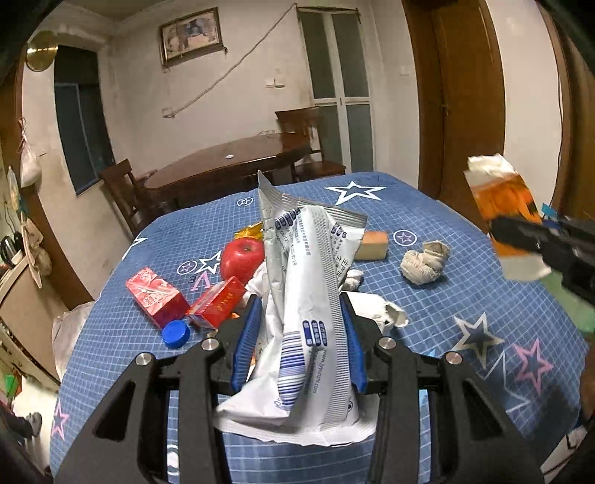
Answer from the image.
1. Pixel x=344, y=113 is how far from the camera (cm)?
201.1 centimeters
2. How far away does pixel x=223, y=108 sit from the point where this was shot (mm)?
1672 millimeters
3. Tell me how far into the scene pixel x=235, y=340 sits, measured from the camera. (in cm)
7.5 centimeters
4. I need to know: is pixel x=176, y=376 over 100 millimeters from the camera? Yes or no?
No
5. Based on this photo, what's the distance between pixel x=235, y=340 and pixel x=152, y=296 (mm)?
246 millimeters
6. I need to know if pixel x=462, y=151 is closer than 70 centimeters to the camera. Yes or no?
No
